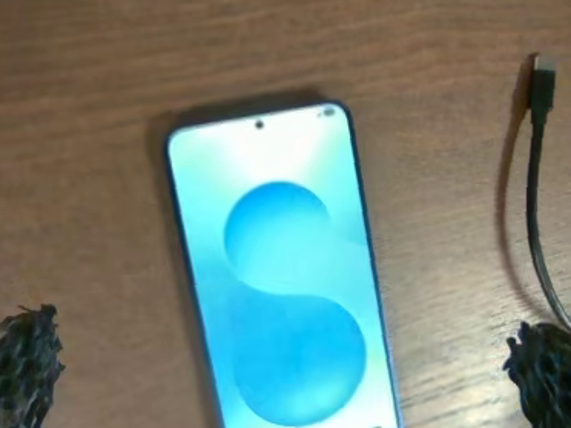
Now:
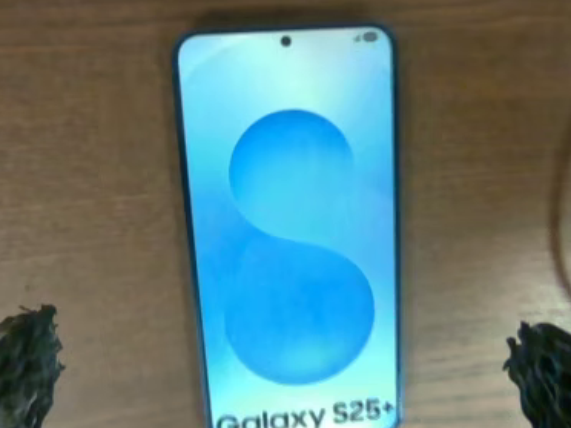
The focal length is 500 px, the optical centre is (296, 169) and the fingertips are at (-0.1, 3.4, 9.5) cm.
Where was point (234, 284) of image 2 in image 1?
[241, 345]
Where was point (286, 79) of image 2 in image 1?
[263, 156]
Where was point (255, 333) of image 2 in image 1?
[264, 385]
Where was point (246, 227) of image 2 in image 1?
[246, 290]
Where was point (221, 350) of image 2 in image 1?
[236, 405]
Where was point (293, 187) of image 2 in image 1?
[282, 249]
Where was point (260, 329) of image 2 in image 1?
[267, 380]
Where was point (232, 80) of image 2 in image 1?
[218, 163]
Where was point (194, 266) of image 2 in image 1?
[202, 332]
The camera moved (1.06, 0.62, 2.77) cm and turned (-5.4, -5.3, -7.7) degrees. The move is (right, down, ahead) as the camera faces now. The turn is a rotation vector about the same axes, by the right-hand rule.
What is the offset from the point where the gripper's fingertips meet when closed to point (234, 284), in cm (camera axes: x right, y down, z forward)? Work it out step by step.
Same point in image 1: (241, 345)
Lens distortion: small
Corrected for the turn = (241, 345) rotated by (5.4, 5.3, 7.7) degrees = (269, 287)
Disparity in x = 269 - 234 = 35 px
Pixels from centre = 269 - 296 = -27 px
Depth = (focal length * move right - pixels from centre * move ahead) / disparity = (500 * 1.06 - (-27) * 2.77) / 35 = (530 - (-74.79)) / 35 = 604.79 / 35 = 17.3 cm
Right of the camera = (x - centre x) * depth / focal length = (234 - 296) * 17.3 / 500 = -2.1 cm
Down from the camera = (y - centre y) * depth / focal length = (284 - 169) * 17.3 / 500 = 4.0 cm
From the fingertips = (right, down, depth) - fingertips = (-2.1, 4.0, 17.3) - (-0.1, 3.4, 9.5) = (-2.0, 0.6, 7.8) cm
Between the fingers? no
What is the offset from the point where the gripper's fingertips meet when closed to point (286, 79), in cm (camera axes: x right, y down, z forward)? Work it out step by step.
Same point in image 1: (263, 156)
Lens distortion: small
Corrected for the turn = (263, 156) rotated by (5.4, 5.3, 7.7) degrees = (314, 108)
Disparity in y = 108 - 79 = 29 px
Pixels from centre = 108 - 169 = -61 px
Depth = (focal length * move down - pixels from centre * move ahead) / disparity = (500 * 0.62 - (-61) * 2.77) / 29 = (310 - (-168.97)) / 29 = 478.97 / 29 = 16.5 cm
Right of the camera = (x - centre x) * depth / focal length = (286 - 296) * 16.5 / 500 = -0.3 cm
Down from the camera = (y - centre y) * depth / focal length = (79 - 169) * 16.5 / 500 = -3.0 cm
From the fingertips = (right, down, depth) - fingertips = (-0.3, -3.0, 16.5) - (-0.1, 3.4, 9.5) = (-0.2, -6.4, 7.0) cm
Between the fingers? no
